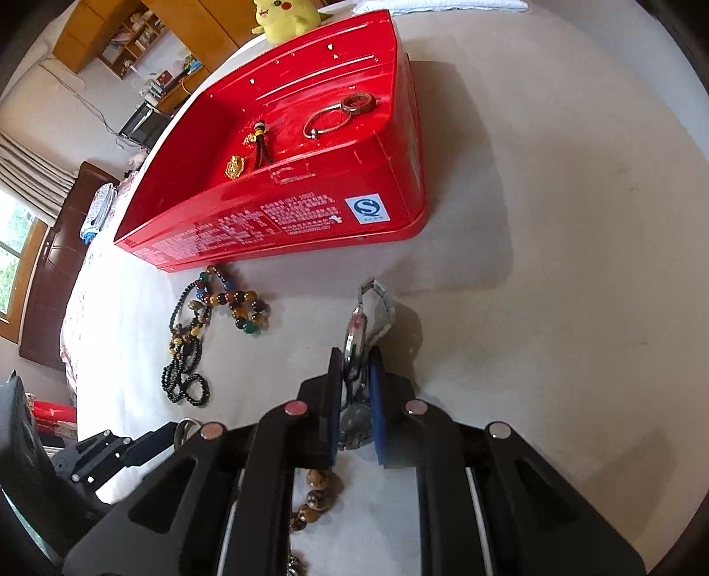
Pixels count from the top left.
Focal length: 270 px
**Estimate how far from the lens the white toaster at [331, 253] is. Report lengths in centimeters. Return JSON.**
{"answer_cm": null}

